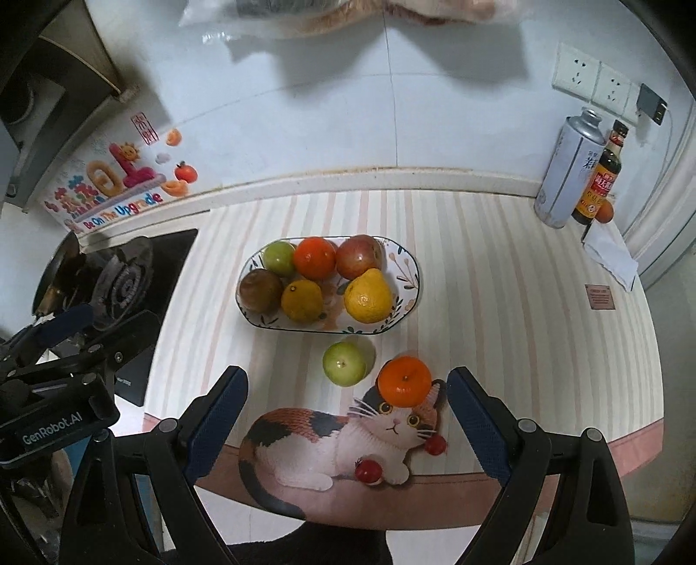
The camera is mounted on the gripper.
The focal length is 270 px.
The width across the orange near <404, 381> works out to 0.063 metres.
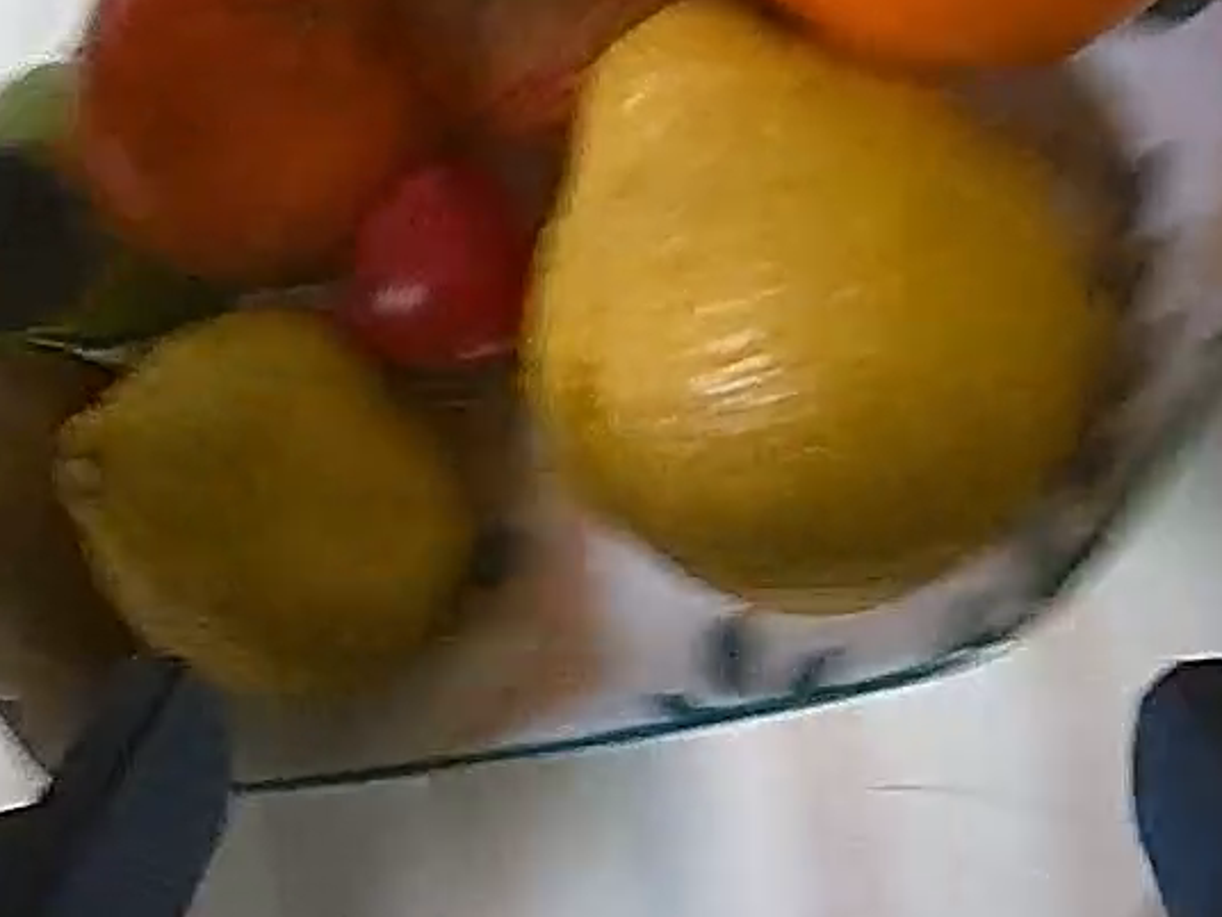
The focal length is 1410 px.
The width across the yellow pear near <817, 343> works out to 0.061 metres.
